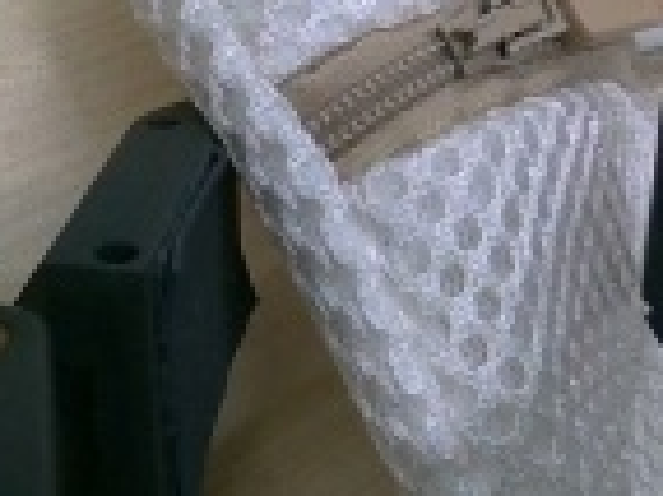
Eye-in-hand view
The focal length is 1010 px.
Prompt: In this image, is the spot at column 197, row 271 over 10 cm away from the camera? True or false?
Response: False.

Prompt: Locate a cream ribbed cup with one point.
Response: I'd need a view that shows the cream ribbed cup, and this one doesn't.

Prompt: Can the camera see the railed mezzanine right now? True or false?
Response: False.

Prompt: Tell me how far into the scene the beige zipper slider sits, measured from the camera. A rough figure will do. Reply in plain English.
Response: Maybe 10 cm.

